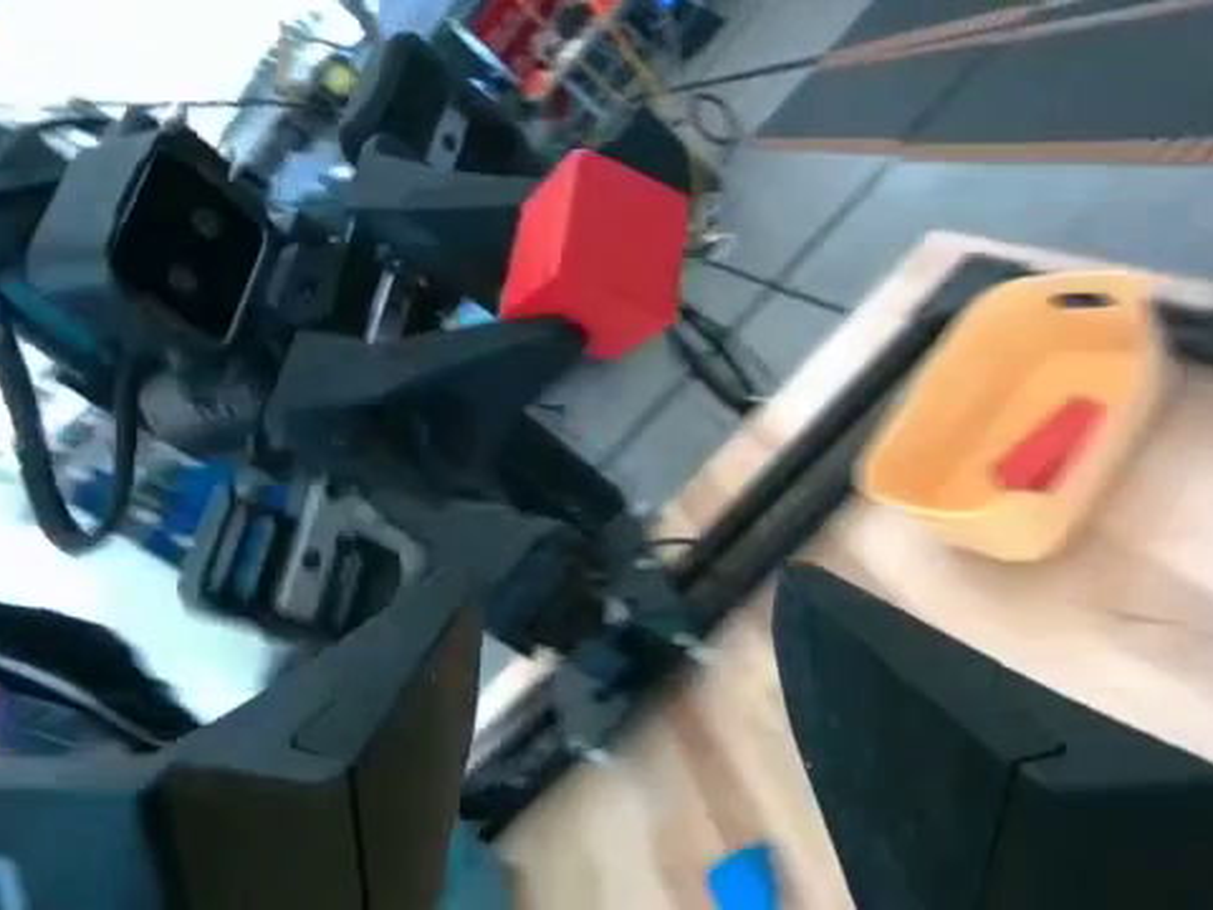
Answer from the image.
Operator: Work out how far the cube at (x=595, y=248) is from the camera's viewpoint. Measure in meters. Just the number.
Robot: 0.17
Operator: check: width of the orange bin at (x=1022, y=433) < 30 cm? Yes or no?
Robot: yes
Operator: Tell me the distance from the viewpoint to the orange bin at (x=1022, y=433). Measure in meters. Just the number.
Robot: 0.47
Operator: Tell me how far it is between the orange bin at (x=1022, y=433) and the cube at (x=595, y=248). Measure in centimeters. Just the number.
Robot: 40
